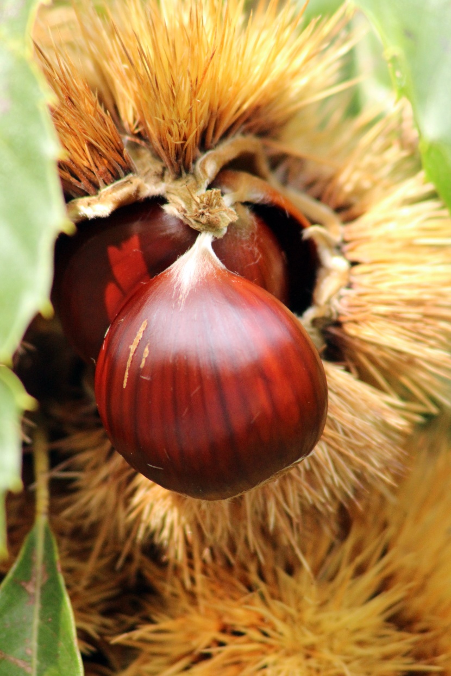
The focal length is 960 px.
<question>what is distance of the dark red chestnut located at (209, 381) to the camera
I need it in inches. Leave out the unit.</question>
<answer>4.5</answer>
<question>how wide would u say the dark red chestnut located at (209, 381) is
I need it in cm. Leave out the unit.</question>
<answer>2.8</answer>
